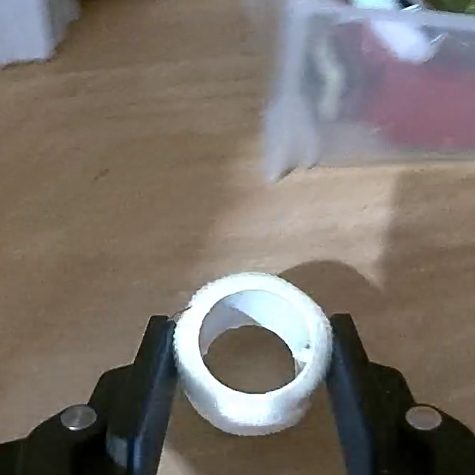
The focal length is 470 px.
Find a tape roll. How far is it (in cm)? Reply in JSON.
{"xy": [267, 301], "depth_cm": 11.8}
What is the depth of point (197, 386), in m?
0.105
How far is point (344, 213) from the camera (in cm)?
17.8
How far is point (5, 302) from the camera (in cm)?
14.7
